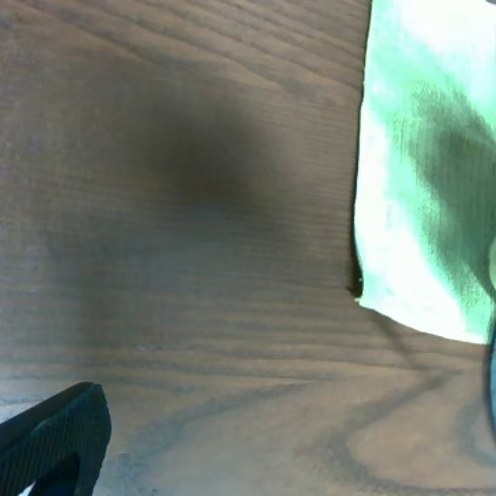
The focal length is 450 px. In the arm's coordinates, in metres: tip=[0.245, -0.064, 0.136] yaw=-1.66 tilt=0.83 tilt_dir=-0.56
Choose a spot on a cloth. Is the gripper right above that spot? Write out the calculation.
Cloth: pixel (485, 138)
Where the gripper would land: (174, 385)
Gap right in the image: about 0.227 m
Gap up in the image: about 0.189 m
Image right, in the arm's axes = (cos(yaw), sin(yaw)) = (cos(-1.66), sin(-1.66)) = (-0.089, -0.996)
Image up, in the arm's axes = (-sin(yaw), cos(yaw)) = (0.996, -0.089)
Move = gap right * image right + gap up * image up = 0.227 * (-0.089, -0.996) + 0.189 * (0.996, -0.089) = (0.168, -0.243) m
Target = tip + move = (0.245, -0.064) + (0.168, -0.243) = (0.413, -0.307) m
Distance to move = sqrt(0.168^2 + (-0.243)^2) = 0.295 m
Lined up (within 0.02 m)? 0.295 >= 0.02, so no
